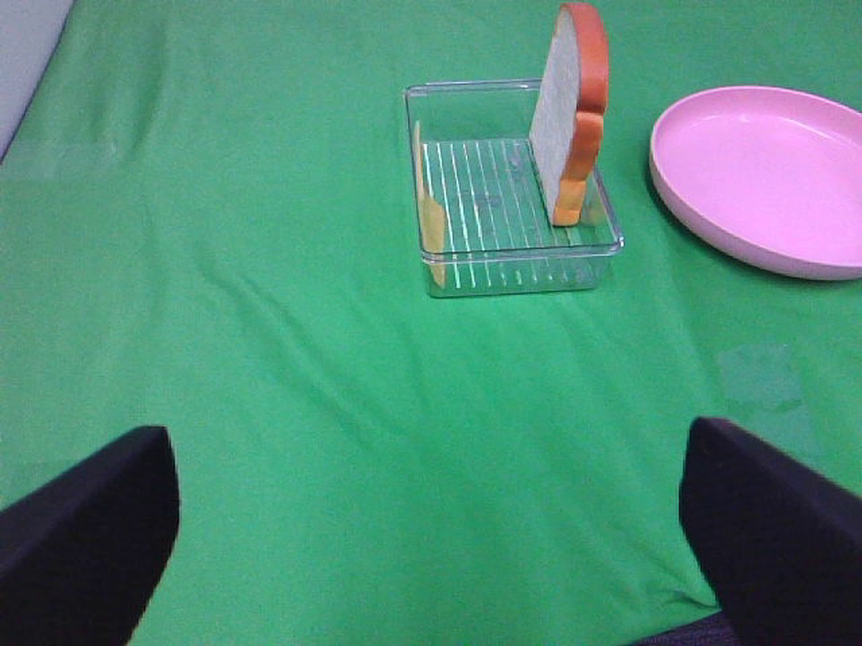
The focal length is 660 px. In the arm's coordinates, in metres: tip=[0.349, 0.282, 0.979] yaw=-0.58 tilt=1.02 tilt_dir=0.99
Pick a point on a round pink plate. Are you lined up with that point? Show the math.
Round pink plate: at (761, 241)
Going straight down, the gripper lands: below the picture
Error right in the picture ≈ 0.252 m
Error up in the picture ≈ 0.283 m
Picture right, in the arm's axes = (cos(yaw), sin(yaw)) = (cos(-0.58), sin(-0.58)) = (0.836, -0.548)
Picture up, in the arm's axes = (-sin(yaw), cos(yaw)) = (0.548, 0.836)
Move = error right * picture right + error up * picture up = 0.252 * (0.836, -0.548) + 0.283 * (0.548, 0.836) = (0.366, 0.098) m
New position = tip + move = (0.349, 0.282) + (0.366, 0.098) = (0.715, 0.380) m
Length of the move = sqrt(0.366^2 + 0.098^2) = 0.379 m
Lined up (within 0.02 m)? 0.379 >= 0.02, so no
